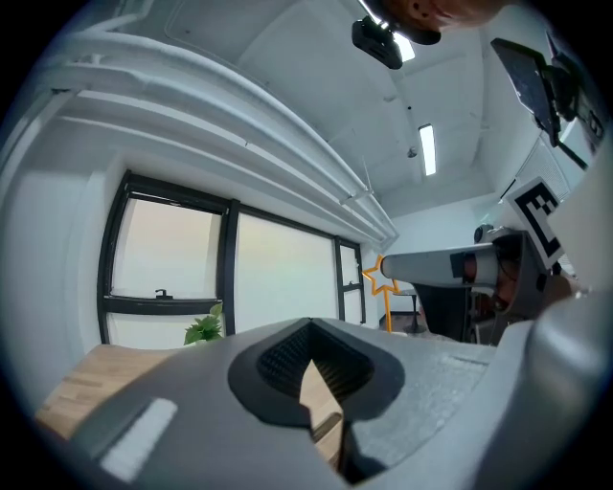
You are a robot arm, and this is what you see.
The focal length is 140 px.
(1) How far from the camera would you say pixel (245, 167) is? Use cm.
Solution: 99.1
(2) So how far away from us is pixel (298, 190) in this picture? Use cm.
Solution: 138.7
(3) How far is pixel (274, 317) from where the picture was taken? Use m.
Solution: 1.249
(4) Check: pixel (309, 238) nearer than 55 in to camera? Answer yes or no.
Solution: no
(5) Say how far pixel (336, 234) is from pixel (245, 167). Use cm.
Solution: 160.0
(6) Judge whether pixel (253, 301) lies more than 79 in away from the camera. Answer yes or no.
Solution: no
